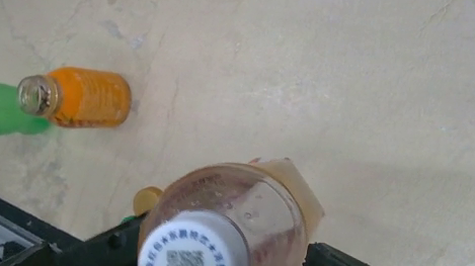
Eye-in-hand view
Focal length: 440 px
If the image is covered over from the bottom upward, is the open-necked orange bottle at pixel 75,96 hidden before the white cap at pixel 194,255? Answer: no
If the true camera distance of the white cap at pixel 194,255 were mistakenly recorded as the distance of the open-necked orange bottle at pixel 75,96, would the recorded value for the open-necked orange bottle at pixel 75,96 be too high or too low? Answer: too low
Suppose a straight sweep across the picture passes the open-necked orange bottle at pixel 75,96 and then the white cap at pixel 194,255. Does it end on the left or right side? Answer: right
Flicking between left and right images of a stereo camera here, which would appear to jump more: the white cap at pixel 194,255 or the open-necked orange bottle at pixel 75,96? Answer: the white cap
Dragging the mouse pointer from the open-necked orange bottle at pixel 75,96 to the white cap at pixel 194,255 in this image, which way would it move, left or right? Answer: right
